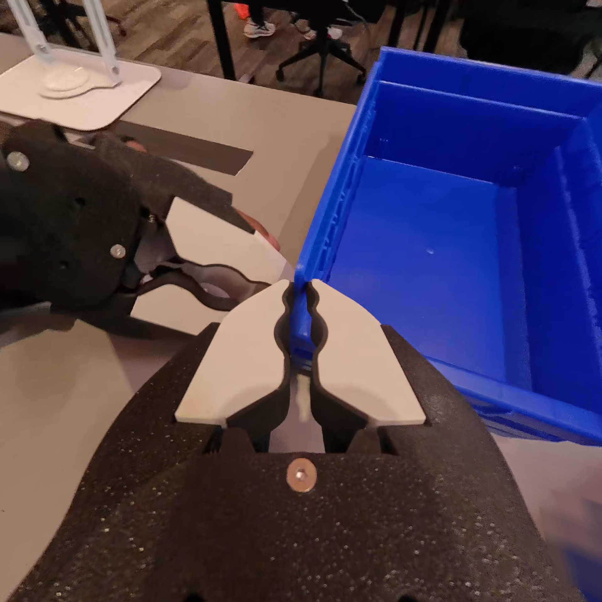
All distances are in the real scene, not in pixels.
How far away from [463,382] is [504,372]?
10.7 centimetres

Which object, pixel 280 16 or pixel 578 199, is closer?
pixel 578 199

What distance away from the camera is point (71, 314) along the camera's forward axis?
0.128 meters

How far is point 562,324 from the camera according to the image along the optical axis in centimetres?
19.3

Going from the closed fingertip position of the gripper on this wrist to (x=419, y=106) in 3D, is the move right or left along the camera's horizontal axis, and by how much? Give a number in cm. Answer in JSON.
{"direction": "right", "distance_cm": 12.4}

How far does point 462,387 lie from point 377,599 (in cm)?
12.3

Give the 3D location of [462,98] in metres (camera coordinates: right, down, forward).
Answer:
(0.159, -0.199, 0.248)

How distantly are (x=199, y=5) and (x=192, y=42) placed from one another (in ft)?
2.602

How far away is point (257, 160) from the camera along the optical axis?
310mm

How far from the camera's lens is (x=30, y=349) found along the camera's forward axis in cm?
20.8

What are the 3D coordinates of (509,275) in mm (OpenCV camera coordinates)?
(204, -25, 247)

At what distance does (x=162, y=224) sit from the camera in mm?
125

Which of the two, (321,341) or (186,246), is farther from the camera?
(186,246)

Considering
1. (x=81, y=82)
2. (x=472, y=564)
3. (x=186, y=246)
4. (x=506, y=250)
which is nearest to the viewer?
(x=472, y=564)

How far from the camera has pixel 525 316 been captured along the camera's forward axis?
22.8 cm

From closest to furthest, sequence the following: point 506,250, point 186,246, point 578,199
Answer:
point 186,246 < point 578,199 < point 506,250

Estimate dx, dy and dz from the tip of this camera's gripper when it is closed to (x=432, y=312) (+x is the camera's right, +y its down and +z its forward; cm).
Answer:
(11.9, 2.0, 8.4)

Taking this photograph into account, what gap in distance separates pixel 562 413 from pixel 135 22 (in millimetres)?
3876

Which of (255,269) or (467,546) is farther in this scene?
(255,269)

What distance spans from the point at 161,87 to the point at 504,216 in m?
0.498

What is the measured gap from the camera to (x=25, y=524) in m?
0.160

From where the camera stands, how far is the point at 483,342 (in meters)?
0.217

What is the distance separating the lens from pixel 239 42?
7.291 ft

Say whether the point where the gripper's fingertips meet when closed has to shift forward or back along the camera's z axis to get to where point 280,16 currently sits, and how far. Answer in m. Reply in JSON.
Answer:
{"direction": "forward", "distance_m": 2.309}

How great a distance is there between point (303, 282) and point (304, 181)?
0.210 meters

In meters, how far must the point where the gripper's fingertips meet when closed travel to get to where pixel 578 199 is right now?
0.258

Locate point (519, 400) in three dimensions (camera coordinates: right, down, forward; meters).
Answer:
(0.116, 0.053, 0.134)
